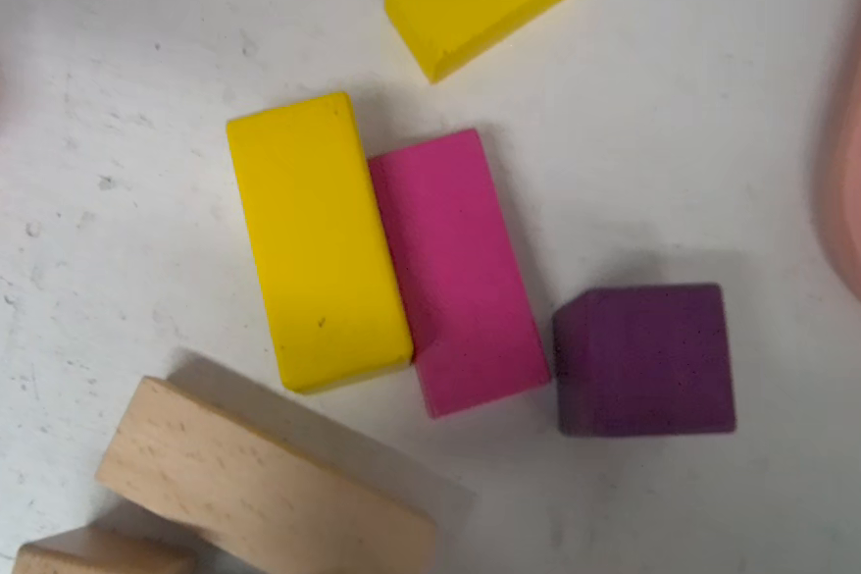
Q: Suppose the yellow bar seen at (320,246) gets packed so it sits right over the pink bar seen at (450,246). In the photo, does the yellow bar seen at (320,246) move right or left?
A: Right
Q: Suppose the yellow bar seen at (320,246) and the pink bar seen at (450,246) trade spots. Would the yellow bar seen at (320,246) then be the one farther left in the image?
A: No
